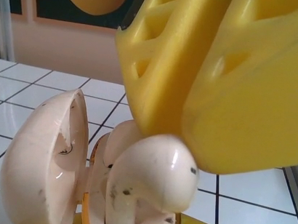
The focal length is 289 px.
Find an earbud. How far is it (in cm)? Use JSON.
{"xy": [150, 168], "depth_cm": 5.4}
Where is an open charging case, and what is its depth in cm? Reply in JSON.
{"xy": [45, 168], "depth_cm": 6.3}
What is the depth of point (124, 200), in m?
0.060
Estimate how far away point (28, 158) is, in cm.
6.3
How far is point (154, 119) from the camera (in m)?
0.063
